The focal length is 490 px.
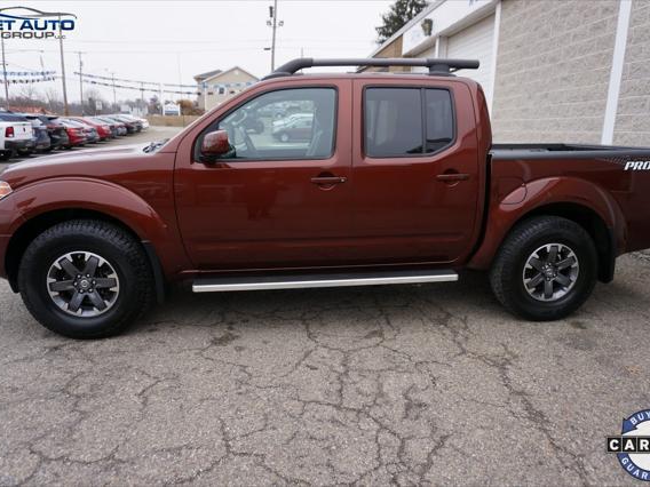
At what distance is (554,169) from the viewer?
11.9 ft

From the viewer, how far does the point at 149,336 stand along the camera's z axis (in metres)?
3.65

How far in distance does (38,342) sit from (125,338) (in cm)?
61

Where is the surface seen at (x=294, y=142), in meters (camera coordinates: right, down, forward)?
(-0.22, -0.74, 3.58)

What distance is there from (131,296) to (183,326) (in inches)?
19.2

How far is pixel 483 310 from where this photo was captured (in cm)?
409

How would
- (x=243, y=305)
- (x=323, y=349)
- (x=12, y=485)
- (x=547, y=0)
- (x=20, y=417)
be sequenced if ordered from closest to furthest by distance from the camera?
1. (x=12, y=485)
2. (x=20, y=417)
3. (x=323, y=349)
4. (x=243, y=305)
5. (x=547, y=0)

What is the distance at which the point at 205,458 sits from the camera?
234 centimetres

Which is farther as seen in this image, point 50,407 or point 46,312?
point 46,312

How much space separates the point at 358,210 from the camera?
3.57m

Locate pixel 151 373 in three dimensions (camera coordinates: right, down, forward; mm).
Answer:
(-1100, 825, 3132)

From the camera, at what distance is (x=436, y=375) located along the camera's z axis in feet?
10.0

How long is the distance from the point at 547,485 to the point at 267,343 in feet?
6.54

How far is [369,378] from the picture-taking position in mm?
3019

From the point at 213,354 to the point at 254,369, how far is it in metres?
0.38

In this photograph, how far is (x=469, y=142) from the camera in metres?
3.64

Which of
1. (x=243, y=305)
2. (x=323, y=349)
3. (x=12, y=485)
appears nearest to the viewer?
(x=12, y=485)

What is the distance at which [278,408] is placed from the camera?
2.73m

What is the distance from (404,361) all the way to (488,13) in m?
9.67

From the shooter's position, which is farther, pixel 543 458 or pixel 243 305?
pixel 243 305

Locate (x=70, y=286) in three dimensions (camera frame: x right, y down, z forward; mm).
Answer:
(-1817, 306, 3538)

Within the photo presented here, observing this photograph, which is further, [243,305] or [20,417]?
[243,305]

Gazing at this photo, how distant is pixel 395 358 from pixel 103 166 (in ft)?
7.94
